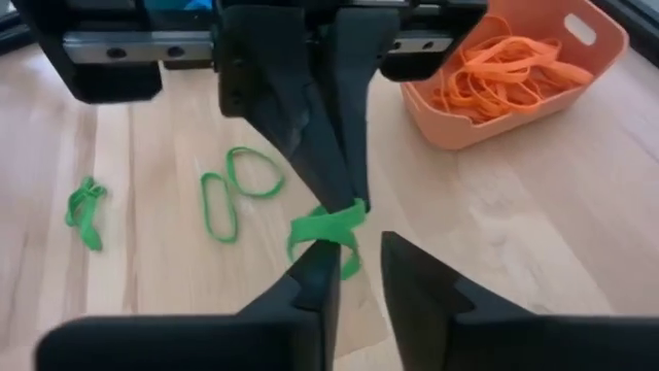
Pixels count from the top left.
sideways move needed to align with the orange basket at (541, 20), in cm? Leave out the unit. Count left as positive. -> -17.0
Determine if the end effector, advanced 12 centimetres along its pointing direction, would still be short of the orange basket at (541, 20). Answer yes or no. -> Yes
